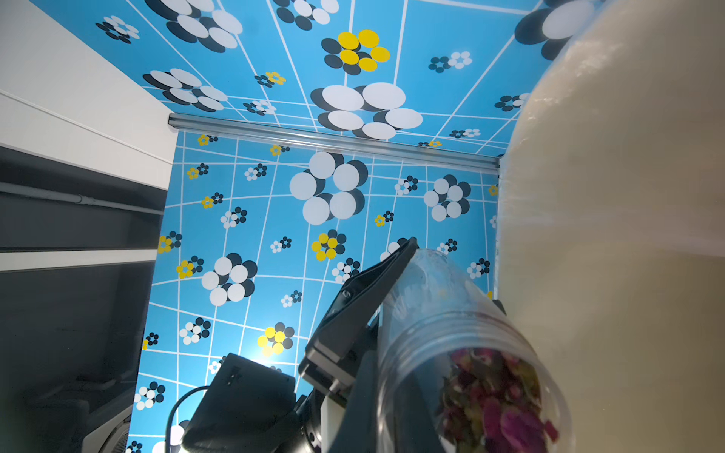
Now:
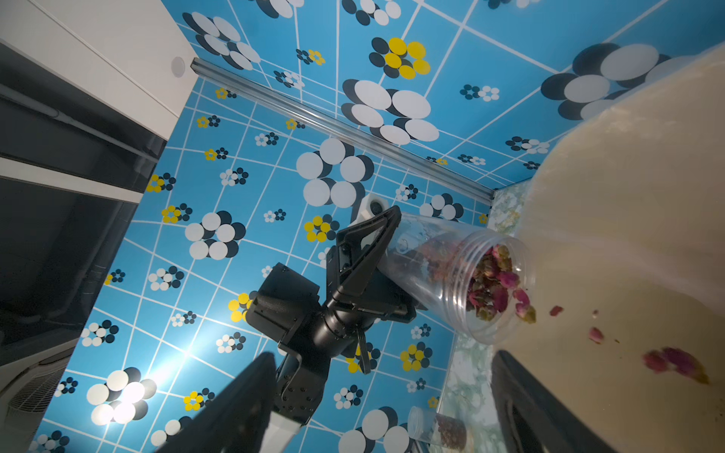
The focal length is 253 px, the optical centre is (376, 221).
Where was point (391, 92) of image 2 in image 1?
[359, 89]
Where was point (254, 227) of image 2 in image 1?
[264, 261]
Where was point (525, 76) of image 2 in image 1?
[492, 29]
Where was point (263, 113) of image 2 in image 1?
[246, 147]
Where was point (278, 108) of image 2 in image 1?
[259, 138]
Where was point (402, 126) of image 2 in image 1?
[383, 120]
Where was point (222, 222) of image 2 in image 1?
[233, 264]
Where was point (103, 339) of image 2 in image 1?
[154, 399]
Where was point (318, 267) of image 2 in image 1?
[334, 284]
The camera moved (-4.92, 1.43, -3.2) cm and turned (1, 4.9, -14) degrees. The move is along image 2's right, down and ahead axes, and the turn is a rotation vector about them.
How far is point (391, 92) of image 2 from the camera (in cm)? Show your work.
Match in image 1: (359, 89)
Lens distortion: small, but non-square pixels can throw off triangulation
Depth ≈ 53.6 cm
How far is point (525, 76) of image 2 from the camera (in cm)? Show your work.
Match in image 1: (492, 29)
Lens distortion: small, but non-square pixels can throw off triangulation
Depth ≈ 39.7 cm
